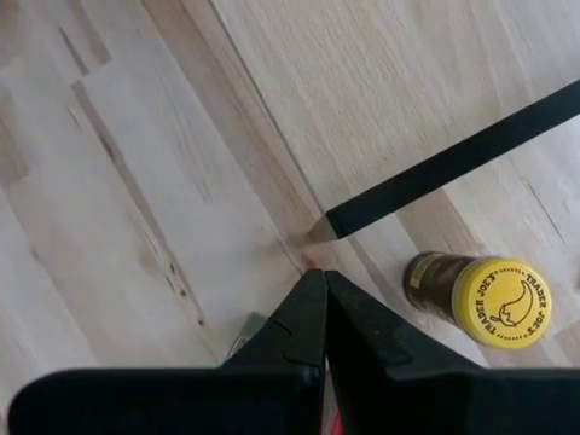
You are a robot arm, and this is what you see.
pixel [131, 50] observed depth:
32.2 cm
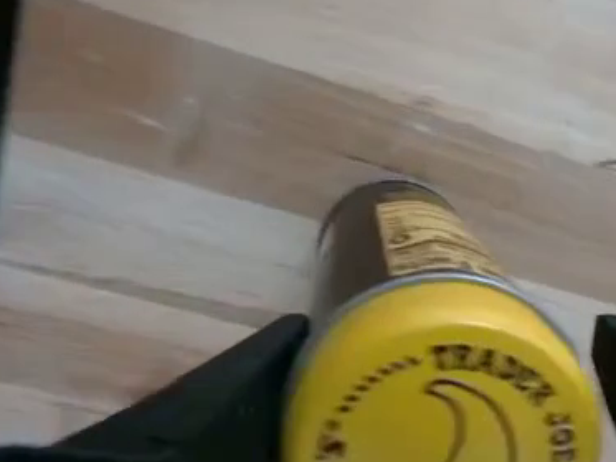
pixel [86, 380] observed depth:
20.3 cm
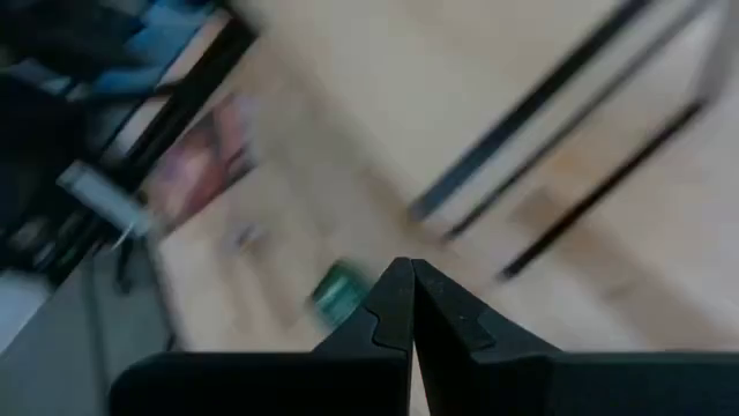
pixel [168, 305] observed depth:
52.8 cm
